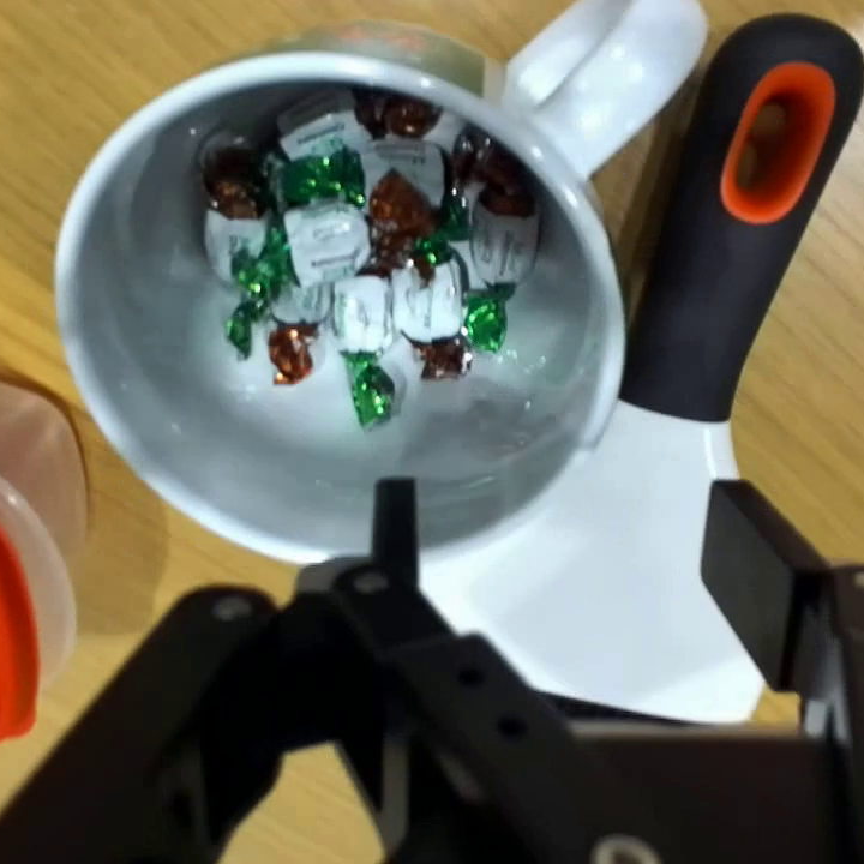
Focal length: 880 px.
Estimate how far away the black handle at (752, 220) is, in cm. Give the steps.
Actual size ≈ 3.5 cm
Endpoints: (667, 191), (800, 237)
Size in the image = √((800 - 667)² + (237 - 191)²) = 141 px
Depth = focal length · actual size / size in the image = 880 · 3.5 / 141 = 21.8 cm
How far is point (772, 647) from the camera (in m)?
0.138
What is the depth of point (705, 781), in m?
0.089
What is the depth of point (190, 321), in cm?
23.1
